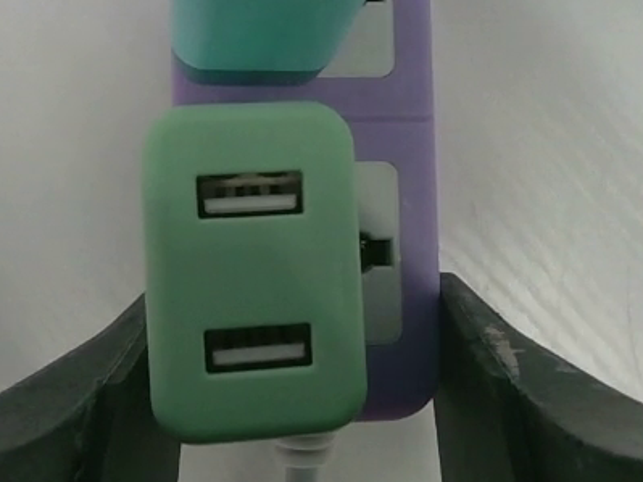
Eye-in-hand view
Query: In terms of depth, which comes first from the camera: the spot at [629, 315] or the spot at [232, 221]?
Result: the spot at [232, 221]
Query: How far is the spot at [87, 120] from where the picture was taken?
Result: approx. 6.1in
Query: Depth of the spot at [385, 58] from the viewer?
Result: approx. 4.6in
